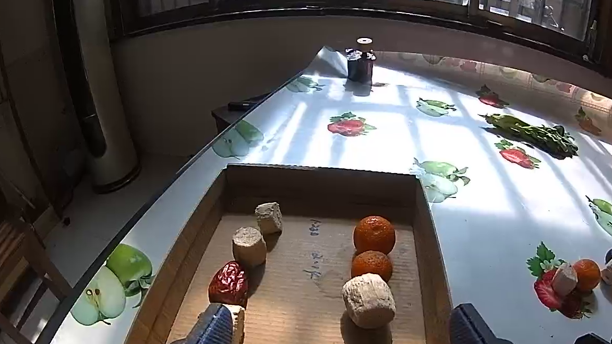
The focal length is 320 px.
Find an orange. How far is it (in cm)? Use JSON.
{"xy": [373, 233], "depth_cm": 25.8}
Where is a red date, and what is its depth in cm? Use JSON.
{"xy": [228, 287], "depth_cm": 21.6}
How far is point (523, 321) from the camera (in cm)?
22.6
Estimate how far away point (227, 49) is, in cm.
130.7
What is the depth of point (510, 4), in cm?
103.3
